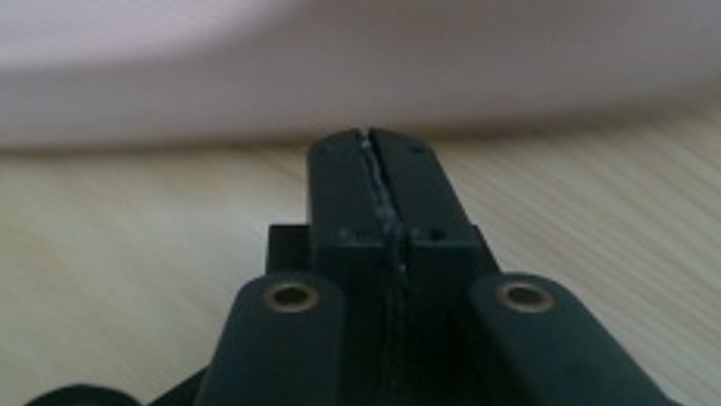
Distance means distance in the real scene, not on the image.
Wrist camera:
How far from pixel (647,360) is pixel (719,267)? A rough figure will do. Tell me briefly. Around 0.03 m, point to point.
Please estimate how far pixel (135,348) lies from pixel (710,285). A rough figure will do. Tell me briefly. Straight line: 0.11 m.
How far from pixel (410,7) is pixel (123,235)? A rough figure will do. Tell me briefly. 0.08 m
Depth to pixel (123,235), please. A rough figure will do. Answer in a sentence. I'd say 0.14 m.
At what distance from the camera does pixel (135,348) appear? A rough figure will do. Tell me briefly. About 0.13 m.
depth from camera for pixel (235,267)
A rough figure will do. Tell me briefly. Around 0.14 m.
Distance of pixel (410,7) from the lens? A rough figure will do. Tell me briefly. Somewhere near 0.13 m.
Depth to pixel (710,285), please. A rough figure will do. Answer in a sentence. Pixel (710,285) sits about 0.14 m away.
